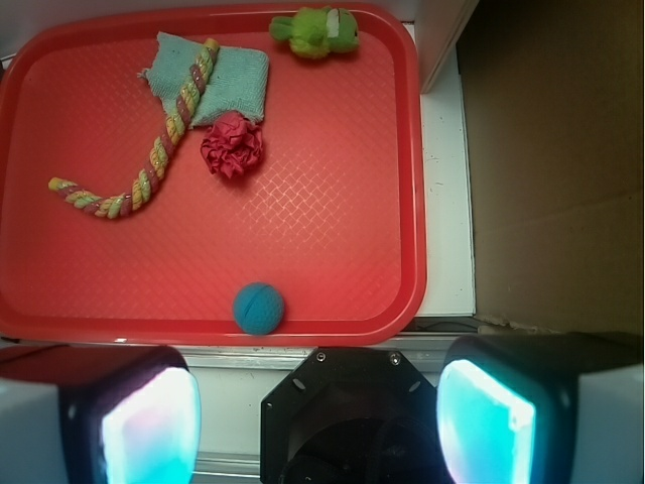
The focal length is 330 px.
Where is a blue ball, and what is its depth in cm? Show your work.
Location: (258, 308)
Edges: (258, 282), (258, 335)
Size in pixels = 335 - 282 = 53 px
Physical size ~ 4.2 cm
Depth = focal length * physical size / size in pixels = 330 * 4.2 / 53 = 26.2 cm
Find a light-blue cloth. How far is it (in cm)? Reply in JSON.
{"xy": [237, 81], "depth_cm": 30.0}
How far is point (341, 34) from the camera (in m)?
0.282
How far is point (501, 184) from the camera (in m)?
0.250
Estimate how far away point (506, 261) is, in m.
0.248
